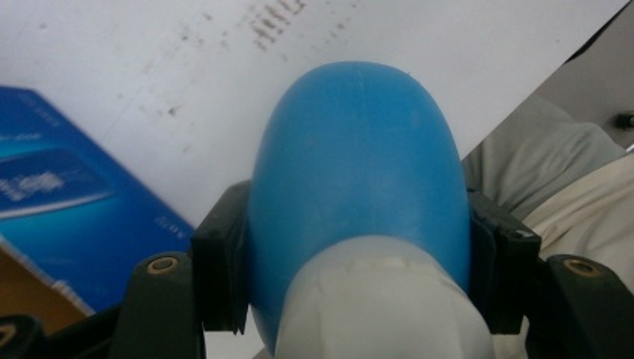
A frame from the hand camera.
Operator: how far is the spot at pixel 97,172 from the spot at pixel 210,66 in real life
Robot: About 6.0 inches.
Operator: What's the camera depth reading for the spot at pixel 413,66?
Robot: About 12.7 inches.
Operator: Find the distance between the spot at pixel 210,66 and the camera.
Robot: About 13.0 inches.
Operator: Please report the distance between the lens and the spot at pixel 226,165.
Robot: About 13.8 inches.
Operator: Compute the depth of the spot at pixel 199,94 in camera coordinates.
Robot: About 13.3 inches.
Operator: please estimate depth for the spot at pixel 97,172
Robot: About 12.5 inches.
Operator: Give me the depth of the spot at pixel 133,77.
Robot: About 13.3 inches.
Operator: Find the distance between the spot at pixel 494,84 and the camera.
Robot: About 12.7 inches.
